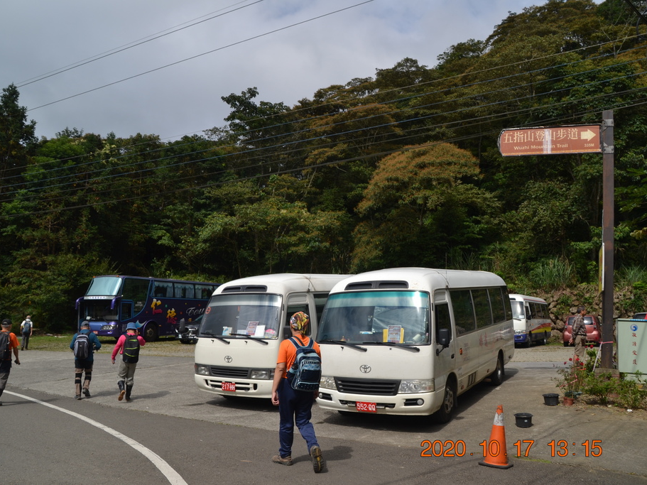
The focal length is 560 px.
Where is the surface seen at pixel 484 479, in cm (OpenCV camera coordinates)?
(180, 266, 630)

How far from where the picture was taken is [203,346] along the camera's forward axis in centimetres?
1144

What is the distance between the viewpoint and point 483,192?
34.4 meters

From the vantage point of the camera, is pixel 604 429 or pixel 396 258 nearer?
pixel 604 429

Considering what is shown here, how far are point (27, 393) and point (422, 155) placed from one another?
23390 millimetres

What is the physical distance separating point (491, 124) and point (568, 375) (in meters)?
29.7

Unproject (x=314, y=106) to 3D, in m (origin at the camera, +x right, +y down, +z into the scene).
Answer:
(-0.59, -9.31, 38.28)

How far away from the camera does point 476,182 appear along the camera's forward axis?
38.6 meters

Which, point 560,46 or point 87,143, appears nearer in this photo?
point 560,46

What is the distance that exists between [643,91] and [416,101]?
16.4 m

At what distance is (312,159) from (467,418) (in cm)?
2903

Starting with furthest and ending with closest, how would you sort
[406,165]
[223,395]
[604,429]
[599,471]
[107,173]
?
[107,173] > [406,165] > [223,395] > [604,429] > [599,471]

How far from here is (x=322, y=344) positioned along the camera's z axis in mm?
9471

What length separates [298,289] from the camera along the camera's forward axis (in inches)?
479

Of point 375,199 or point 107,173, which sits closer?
point 375,199

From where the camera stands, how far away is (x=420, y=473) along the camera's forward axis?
256 inches

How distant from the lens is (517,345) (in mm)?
24338

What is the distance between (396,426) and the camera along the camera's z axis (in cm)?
939

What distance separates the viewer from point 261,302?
11579 millimetres

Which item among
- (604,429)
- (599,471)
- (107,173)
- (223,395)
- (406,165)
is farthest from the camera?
(107,173)

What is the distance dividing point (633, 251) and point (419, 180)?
11.0 metres

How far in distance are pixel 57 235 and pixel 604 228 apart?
35079 millimetres

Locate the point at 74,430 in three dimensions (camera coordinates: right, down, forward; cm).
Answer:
(-405, 306, 898)
